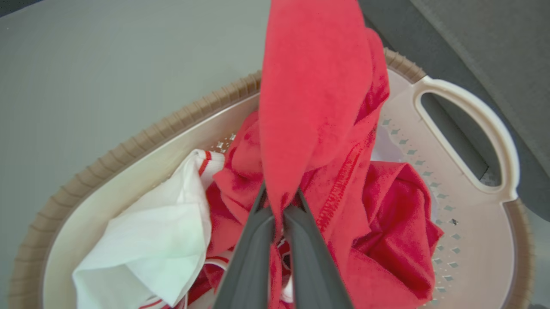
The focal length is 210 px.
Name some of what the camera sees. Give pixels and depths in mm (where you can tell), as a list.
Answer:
- red clothing (313,85)
- basket (128,146): 125 mm

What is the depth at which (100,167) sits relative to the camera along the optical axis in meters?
0.120

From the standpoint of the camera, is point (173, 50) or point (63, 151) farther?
point (173, 50)

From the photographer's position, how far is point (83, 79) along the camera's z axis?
27.6 centimetres

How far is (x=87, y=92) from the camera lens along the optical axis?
27.3 centimetres

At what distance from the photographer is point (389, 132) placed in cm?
20.2

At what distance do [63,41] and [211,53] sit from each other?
21.1 cm

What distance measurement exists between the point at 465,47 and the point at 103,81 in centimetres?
45.4

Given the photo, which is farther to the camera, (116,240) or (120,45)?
(120,45)

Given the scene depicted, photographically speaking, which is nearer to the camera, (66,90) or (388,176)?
(388,176)

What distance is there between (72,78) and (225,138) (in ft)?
0.899

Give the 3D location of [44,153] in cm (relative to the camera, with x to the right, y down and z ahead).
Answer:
(-28.8, -1.3, 24.7)

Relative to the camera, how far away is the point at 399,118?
187mm

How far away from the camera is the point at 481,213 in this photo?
166 mm

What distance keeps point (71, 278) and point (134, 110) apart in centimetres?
22.2

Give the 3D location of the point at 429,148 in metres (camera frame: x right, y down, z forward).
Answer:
(0.134, -0.014, 0.180)

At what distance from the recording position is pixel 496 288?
14.3 cm

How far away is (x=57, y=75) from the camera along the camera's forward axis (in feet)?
0.889
